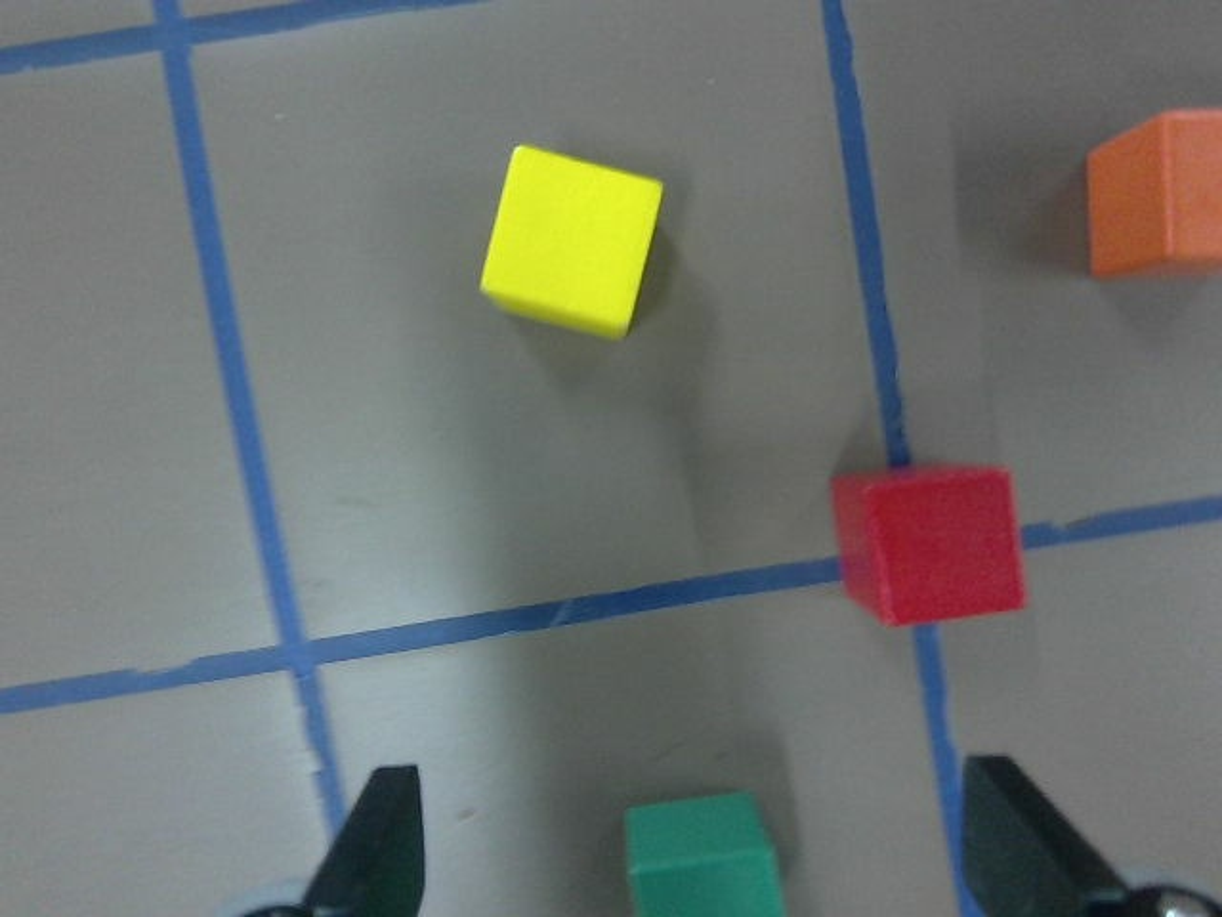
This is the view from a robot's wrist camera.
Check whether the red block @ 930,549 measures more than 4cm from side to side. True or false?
true
